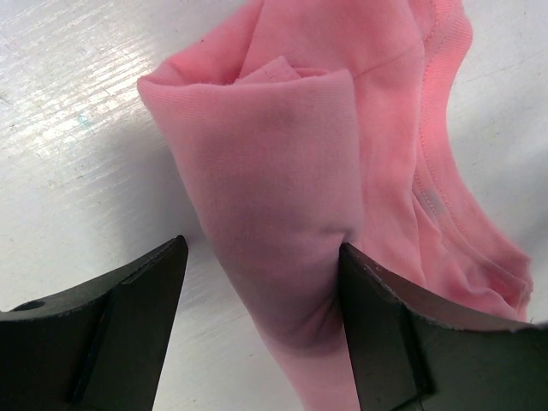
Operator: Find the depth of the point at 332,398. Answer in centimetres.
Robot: Its depth is about 16.4 centimetres.
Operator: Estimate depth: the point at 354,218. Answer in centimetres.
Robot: Maybe 14.1 centimetres.
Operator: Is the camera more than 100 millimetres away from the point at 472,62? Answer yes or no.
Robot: yes
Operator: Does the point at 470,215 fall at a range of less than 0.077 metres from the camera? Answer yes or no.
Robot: no
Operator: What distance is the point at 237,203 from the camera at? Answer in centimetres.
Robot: About 12.2 centimetres.
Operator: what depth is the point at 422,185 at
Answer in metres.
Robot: It's 0.162 metres away.
